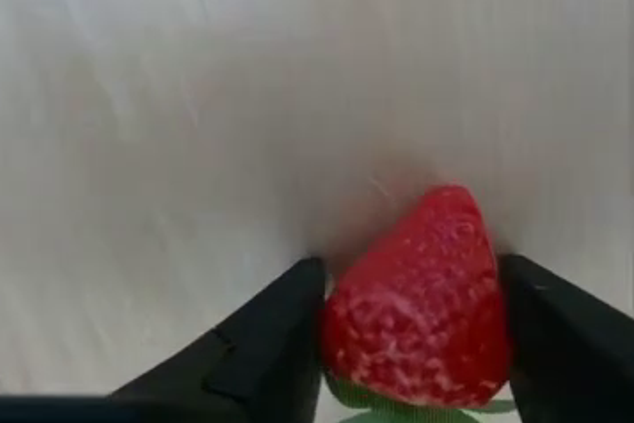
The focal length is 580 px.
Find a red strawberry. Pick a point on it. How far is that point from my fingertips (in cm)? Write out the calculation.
Where the fingertips would meet: pixel (397, 280), depth ≈ 11.0 cm
Red strawberry: pixel (416, 343), depth ≈ 8.8 cm
Ahead = object depth - fingertip depth = 8.8 - 11.0 = -2.2 cm
Right of the fingertips ≈ 0.1 cm
Down from the fingertips ≈ 0.6 cm
Total distance = √(ahead² + right² + down²) = √((-2.2)² + 0.1² + 0.6²) = 2.3 cm
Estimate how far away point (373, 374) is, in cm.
9.0
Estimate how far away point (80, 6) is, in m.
0.091
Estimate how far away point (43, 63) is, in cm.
9.5
